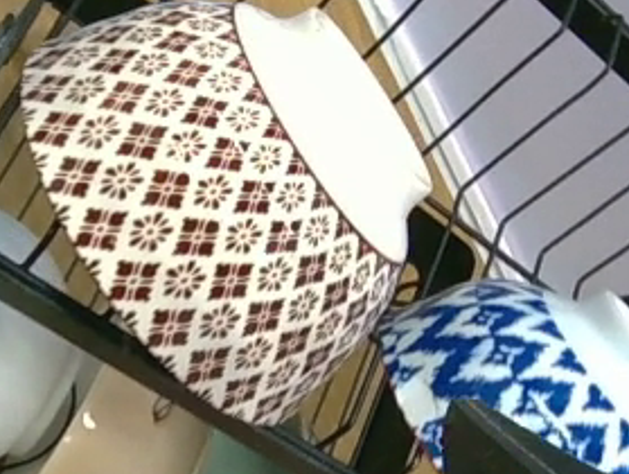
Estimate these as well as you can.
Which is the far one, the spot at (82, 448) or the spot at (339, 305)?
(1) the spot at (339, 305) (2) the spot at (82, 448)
2
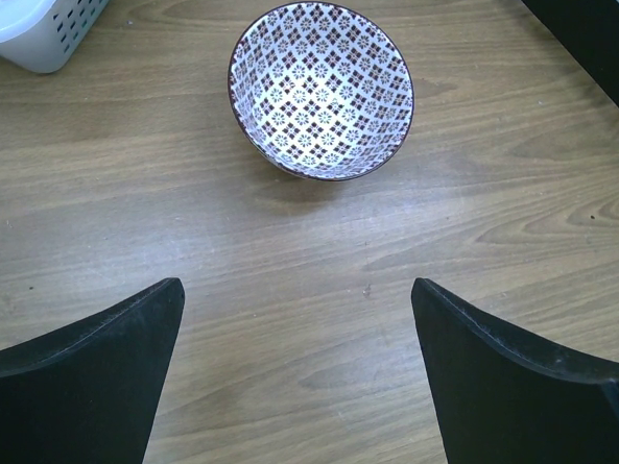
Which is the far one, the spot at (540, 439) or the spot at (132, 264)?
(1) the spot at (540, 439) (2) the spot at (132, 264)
2
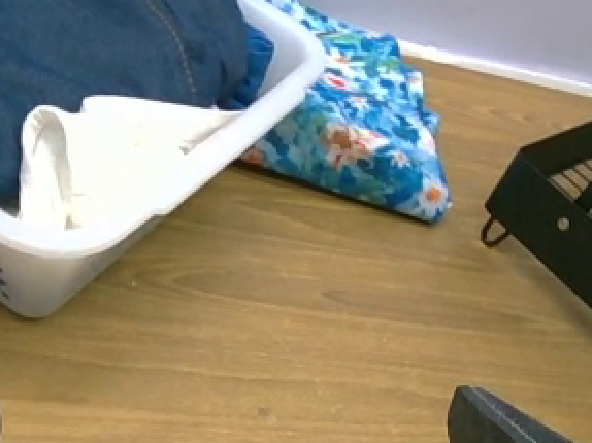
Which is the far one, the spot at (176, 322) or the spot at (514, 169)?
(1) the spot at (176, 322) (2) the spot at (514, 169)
2
